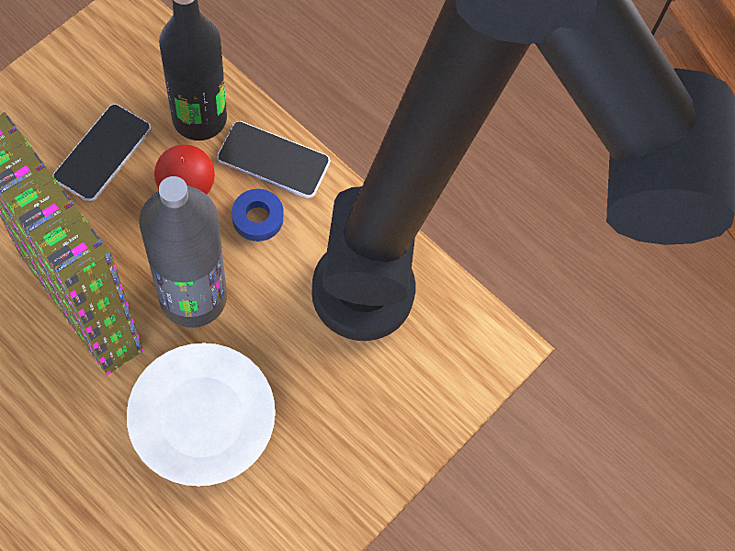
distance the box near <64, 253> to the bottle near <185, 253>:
0.14 meters
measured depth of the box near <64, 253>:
1.21 meters
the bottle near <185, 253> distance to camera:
1.31 meters
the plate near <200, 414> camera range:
1.48 meters
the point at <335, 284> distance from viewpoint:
1.39 meters
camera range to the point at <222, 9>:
2.77 meters
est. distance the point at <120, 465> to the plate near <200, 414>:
0.11 meters
